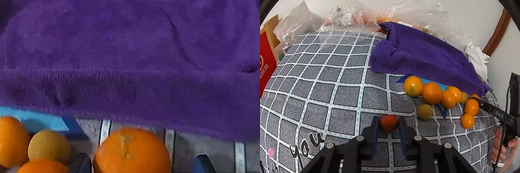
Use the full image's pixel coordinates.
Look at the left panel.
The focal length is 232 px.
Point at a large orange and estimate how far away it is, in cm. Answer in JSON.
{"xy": [133, 164], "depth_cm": 10.5}
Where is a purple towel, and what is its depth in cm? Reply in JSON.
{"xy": [136, 40], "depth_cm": 18.9}
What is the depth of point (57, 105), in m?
0.156
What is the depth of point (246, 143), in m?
0.125
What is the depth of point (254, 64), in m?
0.111
